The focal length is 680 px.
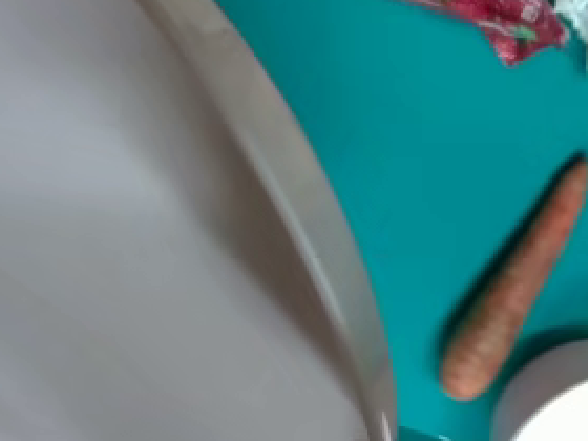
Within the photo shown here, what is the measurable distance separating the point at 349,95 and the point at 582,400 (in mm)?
210

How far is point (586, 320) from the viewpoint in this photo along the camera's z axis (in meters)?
0.338

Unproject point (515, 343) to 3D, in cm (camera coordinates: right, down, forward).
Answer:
(11.4, 6.3, 33.9)

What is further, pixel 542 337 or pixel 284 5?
pixel 542 337

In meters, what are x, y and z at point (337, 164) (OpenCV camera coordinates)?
(0.020, -0.024, 0.295)

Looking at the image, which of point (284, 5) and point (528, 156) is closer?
point (284, 5)

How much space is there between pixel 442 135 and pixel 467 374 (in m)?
0.112

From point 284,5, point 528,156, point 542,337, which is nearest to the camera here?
point 284,5

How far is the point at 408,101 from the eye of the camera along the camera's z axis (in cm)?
28.8

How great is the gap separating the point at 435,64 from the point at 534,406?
166mm

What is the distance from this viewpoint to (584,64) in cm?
28.6

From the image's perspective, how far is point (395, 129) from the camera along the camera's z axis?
0.957ft

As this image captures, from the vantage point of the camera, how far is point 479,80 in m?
0.286

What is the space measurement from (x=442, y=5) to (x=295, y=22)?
0.058 meters

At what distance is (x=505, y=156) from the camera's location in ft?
0.984

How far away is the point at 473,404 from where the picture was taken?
1.157 ft

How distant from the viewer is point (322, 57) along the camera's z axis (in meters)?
0.278

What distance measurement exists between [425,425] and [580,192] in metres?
0.149

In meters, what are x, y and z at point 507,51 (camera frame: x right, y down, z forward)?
(0.088, -0.070, 0.273)

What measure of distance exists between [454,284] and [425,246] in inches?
1.05

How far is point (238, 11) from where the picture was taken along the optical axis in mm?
268

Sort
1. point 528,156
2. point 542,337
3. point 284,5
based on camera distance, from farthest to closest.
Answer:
point 542,337 → point 528,156 → point 284,5
